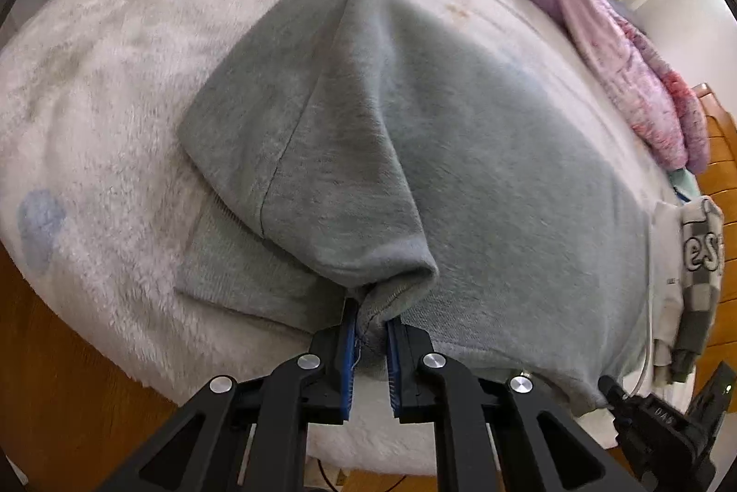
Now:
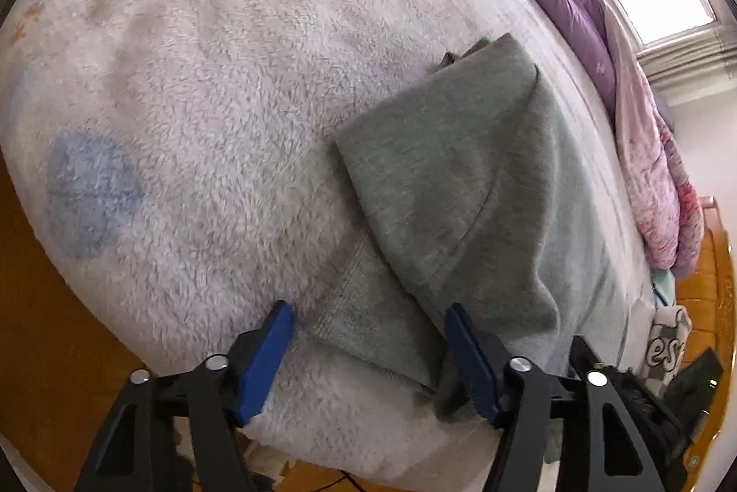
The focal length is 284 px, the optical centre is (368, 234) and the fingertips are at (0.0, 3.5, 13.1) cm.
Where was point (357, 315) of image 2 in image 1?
[211, 264]
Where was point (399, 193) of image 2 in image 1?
[229, 151]
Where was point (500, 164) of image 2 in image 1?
[320, 73]
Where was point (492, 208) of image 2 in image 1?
[311, 117]
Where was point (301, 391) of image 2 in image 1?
[185, 348]
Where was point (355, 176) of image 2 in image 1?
[192, 153]
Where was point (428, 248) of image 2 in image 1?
[250, 182]
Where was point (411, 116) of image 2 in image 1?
[222, 83]
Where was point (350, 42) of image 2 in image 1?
[204, 52]
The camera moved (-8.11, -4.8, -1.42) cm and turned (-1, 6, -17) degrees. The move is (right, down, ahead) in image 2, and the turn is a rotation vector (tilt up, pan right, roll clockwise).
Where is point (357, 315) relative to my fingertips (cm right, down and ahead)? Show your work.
Same point in image 1: (211, 264)
Lens distortion: too large to triangulate
Estimated depth ≈ 12.7 cm
Right of the camera = (x - centre x) * depth / focal length = (357 - 368) * 12.7 / 284 = -0.5 cm
Down from the camera = (y - centre y) * depth / focal length = (315 - 234) * 12.7 / 284 = 3.6 cm
Offset = (right, down, depth) - fingertips = (-0.5, 3.6, 12.7) - (0.0, 3.5, 13.1) = (-0.5, 0.1, -0.4) cm
Between the fingers? yes
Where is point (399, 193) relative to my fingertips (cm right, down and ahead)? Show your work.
Same point in image 1: (229, 151)
Lens distortion: too large to triangulate
Estimated depth ≈ 12.8 cm
Right of the camera = (x - centre x) * depth / focal length = (399 - 368) * 12.8 / 284 = 1.4 cm
Down from the camera = (y - centre y) * depth / focal length = (193 - 234) * 12.8 / 284 = -1.8 cm
Offset = (right, down, depth) - fingertips = (1.4, -1.8, 12.8) - (0.0, 3.5, 13.1) = (1.4, -5.3, -0.3) cm
Between the fingers? no
